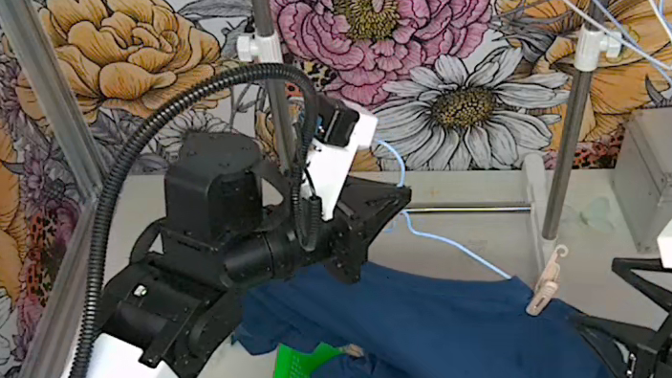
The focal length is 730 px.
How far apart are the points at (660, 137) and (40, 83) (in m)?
0.922
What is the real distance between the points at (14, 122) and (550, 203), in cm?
76.9
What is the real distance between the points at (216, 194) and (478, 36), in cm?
67.7
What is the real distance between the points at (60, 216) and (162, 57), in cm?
31.3
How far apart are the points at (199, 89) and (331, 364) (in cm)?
51.5
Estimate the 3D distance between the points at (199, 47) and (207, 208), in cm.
67.5
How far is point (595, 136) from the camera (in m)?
1.220
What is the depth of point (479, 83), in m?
1.133
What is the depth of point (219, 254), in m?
0.508
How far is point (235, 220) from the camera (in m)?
0.519
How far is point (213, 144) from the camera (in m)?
0.522
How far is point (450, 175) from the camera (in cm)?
128.9
